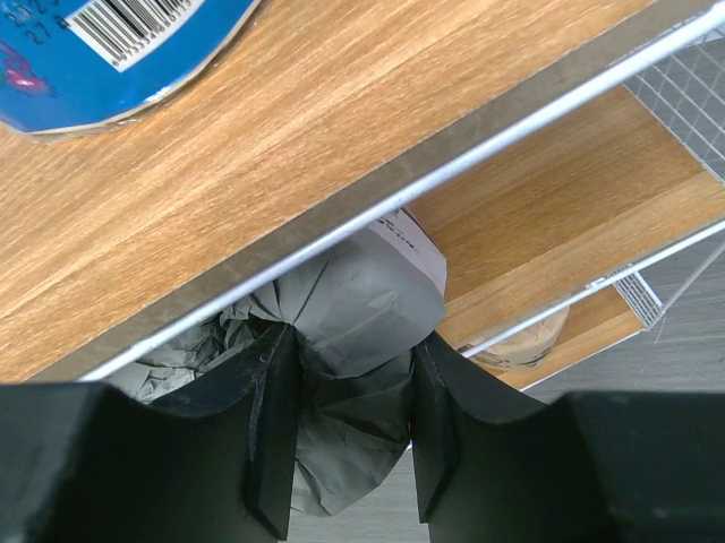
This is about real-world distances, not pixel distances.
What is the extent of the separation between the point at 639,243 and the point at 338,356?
6.61 inches

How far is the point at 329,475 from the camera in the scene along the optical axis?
4.93 inches

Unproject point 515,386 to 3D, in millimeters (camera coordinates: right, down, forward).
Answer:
(148, 113, 432)

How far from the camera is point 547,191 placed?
0.232 metres

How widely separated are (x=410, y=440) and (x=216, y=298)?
0.071 metres

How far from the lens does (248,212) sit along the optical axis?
0.277 feet

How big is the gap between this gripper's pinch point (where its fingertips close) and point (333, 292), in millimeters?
37

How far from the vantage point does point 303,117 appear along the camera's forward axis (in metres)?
0.088

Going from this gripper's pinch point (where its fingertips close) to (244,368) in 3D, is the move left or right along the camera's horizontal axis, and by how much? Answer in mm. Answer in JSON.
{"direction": "left", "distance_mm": 23}

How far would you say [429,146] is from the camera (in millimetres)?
78

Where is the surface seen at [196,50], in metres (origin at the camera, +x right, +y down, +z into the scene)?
(-0.037, -0.049, 0.098)

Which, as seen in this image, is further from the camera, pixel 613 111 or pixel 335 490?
pixel 613 111

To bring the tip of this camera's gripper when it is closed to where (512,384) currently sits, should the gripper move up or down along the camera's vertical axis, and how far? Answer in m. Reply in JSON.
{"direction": "down", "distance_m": 0.093}

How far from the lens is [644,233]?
0.209m

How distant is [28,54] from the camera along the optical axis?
0.089 meters

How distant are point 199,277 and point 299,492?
7.6 centimetres

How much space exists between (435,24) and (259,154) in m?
0.042

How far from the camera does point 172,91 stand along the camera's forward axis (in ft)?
0.336

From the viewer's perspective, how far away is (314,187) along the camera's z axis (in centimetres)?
8.1

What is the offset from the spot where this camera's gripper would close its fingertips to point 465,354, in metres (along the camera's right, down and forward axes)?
(0.055, 0.026, 0.082)

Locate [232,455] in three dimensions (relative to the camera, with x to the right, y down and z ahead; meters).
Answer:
(-0.019, 0.027, 0.064)

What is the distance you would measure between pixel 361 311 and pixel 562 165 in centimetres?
17.3

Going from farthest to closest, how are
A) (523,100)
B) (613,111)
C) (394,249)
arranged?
(613,111)
(394,249)
(523,100)

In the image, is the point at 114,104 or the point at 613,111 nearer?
the point at 114,104

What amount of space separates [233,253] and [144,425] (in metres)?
0.044

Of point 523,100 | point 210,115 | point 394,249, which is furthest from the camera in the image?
point 394,249

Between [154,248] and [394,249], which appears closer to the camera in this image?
[154,248]
